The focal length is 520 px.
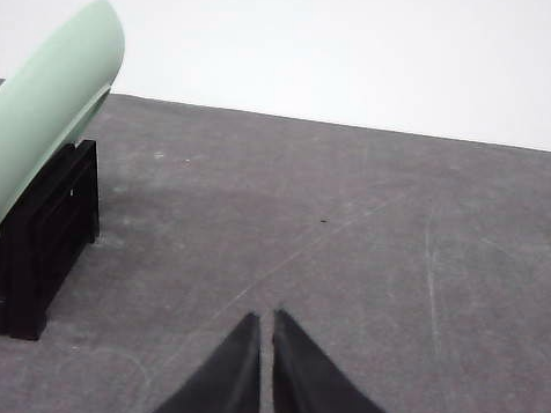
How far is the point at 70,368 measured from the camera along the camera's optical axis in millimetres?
282

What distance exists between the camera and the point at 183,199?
46.7 centimetres

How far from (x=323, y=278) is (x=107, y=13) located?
229mm

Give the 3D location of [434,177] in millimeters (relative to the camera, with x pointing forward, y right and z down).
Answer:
(591, 179, -33)

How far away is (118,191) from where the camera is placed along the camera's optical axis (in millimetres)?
465

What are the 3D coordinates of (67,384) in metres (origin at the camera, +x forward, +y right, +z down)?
(0.273, -0.108, 0.093)

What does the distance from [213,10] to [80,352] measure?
0.49 m

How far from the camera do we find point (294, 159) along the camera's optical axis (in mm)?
586

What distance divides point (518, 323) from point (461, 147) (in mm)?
375

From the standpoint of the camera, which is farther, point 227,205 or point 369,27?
point 369,27

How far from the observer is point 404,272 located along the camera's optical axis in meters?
0.41

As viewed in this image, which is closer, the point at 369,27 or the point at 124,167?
the point at 124,167

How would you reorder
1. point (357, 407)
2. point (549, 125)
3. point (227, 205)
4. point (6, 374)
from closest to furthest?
point (357, 407) → point (6, 374) → point (227, 205) → point (549, 125)

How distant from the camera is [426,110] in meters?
0.71

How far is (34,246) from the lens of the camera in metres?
0.28

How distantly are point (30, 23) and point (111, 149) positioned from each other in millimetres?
254

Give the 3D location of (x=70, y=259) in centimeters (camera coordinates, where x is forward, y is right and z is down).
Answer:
(35.3, -13.9, 3.6)

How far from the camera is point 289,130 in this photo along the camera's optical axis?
2.205ft

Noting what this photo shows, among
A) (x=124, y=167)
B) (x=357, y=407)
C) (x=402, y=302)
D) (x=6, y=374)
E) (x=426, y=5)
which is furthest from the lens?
(x=426, y=5)

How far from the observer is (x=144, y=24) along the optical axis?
2.175 feet

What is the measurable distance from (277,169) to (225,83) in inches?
7.83

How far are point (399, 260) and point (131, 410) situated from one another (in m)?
0.24

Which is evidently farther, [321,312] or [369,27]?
[369,27]
